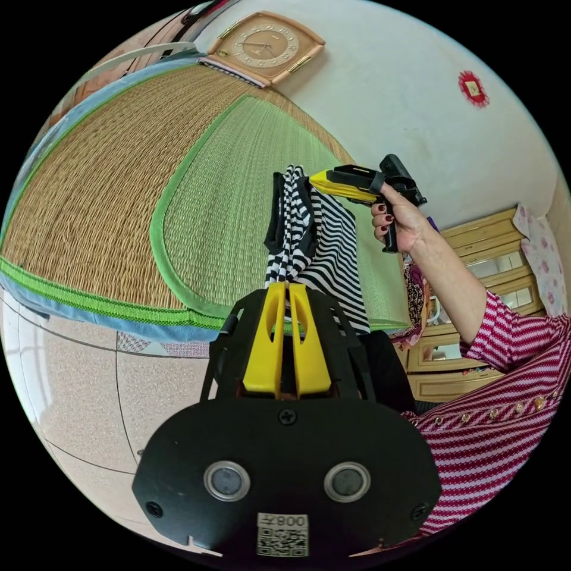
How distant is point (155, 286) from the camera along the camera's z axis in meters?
0.151

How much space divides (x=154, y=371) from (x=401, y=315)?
132.5 centimetres

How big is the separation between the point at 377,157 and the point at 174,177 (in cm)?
134.2

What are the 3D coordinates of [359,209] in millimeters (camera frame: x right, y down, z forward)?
(338, -386, 699)

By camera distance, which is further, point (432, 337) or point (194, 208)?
point (432, 337)

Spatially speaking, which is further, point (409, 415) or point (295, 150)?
point (295, 150)

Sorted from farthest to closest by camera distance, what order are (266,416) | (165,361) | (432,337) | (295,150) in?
(432,337) → (165,361) → (295,150) → (266,416)

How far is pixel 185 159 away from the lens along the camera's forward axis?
0.190 metres

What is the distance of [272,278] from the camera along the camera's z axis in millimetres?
246

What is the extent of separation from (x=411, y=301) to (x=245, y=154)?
1407mm

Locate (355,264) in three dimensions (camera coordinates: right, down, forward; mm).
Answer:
(207, -80, 488)

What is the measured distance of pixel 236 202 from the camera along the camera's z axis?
249mm

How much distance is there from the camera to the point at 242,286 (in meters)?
0.223

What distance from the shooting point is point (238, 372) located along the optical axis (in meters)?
0.066

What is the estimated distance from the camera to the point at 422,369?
1392 millimetres

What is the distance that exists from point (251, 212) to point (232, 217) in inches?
1.64

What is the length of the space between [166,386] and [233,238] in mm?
752

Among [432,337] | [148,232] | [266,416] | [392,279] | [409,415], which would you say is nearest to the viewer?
[266,416]

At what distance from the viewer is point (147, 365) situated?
51.8 cm

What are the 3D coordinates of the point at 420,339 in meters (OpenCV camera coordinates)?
(1.527, 0.563, 1.520)

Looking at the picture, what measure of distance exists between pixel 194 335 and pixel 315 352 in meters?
0.186

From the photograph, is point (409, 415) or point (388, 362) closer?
point (409, 415)

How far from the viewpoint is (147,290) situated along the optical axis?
143 mm
